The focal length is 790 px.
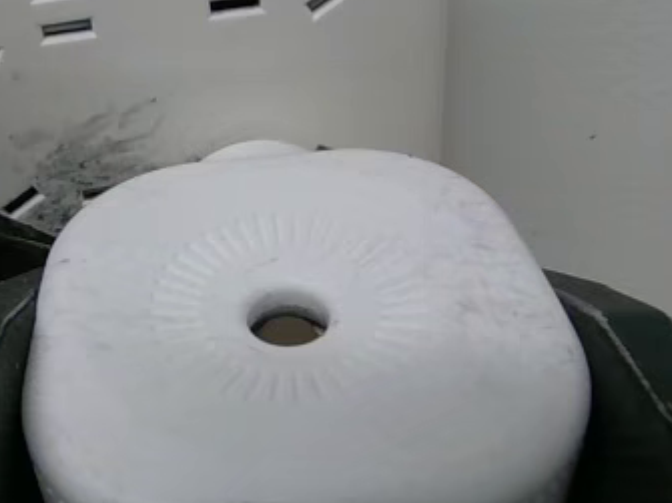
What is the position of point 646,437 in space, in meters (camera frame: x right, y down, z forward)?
(0.026, 0.016, 0.073)

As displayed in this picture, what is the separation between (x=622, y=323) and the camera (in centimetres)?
8.3

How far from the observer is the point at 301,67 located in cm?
11.8

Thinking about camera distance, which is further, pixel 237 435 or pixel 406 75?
pixel 406 75

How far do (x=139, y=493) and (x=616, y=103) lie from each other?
13.4 centimetres

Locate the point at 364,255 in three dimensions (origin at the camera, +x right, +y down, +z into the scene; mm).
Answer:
(3, 0, 88)

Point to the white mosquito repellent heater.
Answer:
(305,331)

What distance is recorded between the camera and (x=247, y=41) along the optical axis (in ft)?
0.371

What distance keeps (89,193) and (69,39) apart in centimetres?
2.7

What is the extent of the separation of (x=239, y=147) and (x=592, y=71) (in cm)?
8.0

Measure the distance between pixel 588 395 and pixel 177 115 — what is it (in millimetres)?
70

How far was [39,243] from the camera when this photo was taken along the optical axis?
0.370 ft

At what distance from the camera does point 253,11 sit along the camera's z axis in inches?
4.36

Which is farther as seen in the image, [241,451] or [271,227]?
[271,227]

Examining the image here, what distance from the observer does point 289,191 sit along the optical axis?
0.312ft

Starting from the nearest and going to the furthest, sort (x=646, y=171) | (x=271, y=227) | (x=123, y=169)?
1. (x=271, y=227)
2. (x=123, y=169)
3. (x=646, y=171)

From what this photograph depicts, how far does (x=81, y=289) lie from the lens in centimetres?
8.1

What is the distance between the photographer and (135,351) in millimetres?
75
